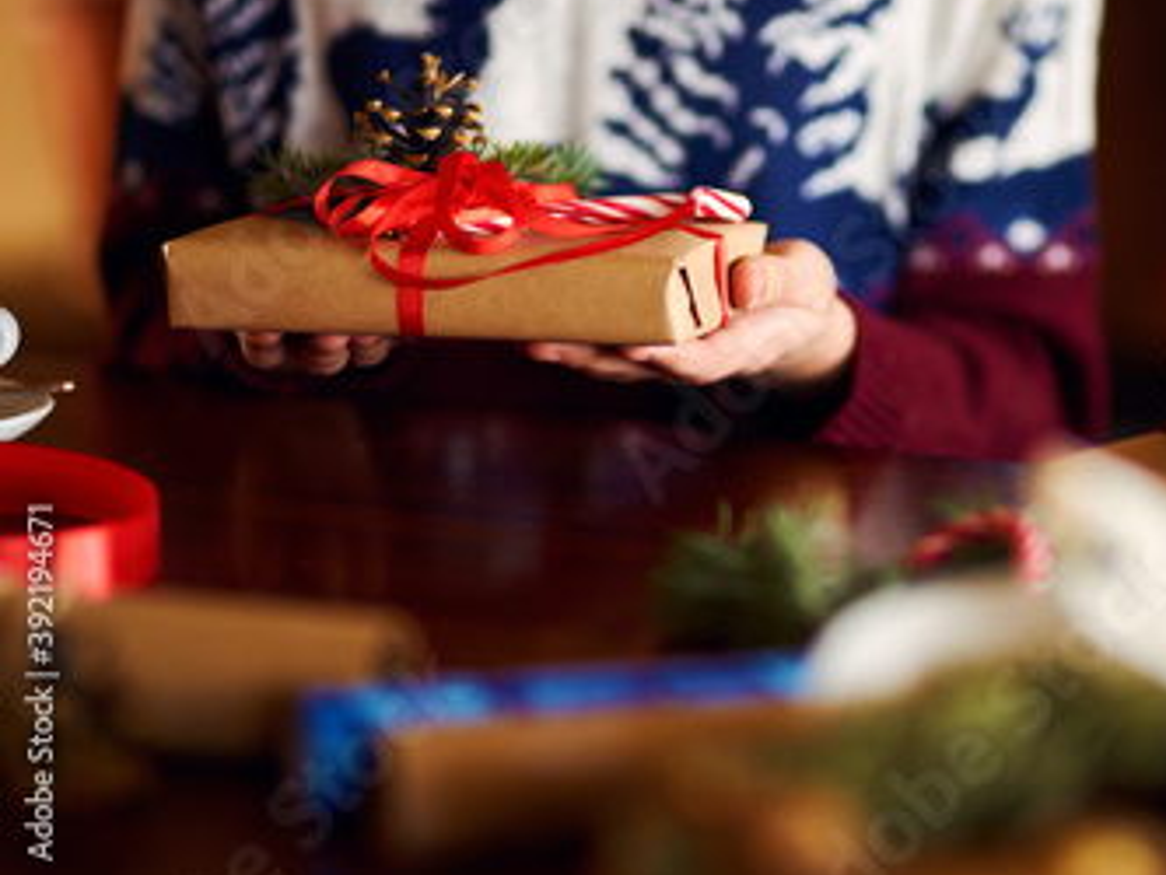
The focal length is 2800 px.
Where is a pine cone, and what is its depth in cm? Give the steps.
Position in the image: (421, 120)
Opposite edges: (358, 145), (474, 85)
Apparent size = sqrt((474 - 358)**2 + (145 - 85)**2) = 131 px
Physical size ~ 6.3 cm
Depth = focal length * physical size / apparent size = 2800 * 6.3 / 131 = 134.7 cm
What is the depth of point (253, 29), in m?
1.726
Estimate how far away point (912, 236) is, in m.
1.724
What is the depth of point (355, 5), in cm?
168.8
